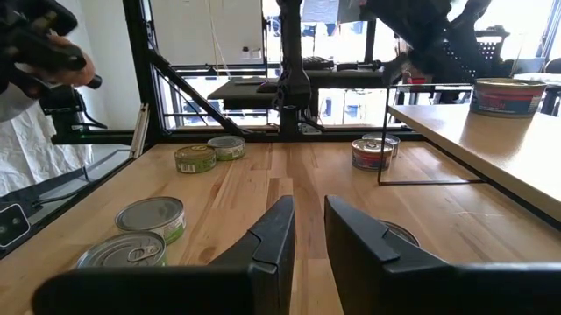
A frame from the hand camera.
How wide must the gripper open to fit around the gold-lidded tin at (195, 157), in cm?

8.0 cm.

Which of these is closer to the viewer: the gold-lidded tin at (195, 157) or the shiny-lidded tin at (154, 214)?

The shiny-lidded tin.

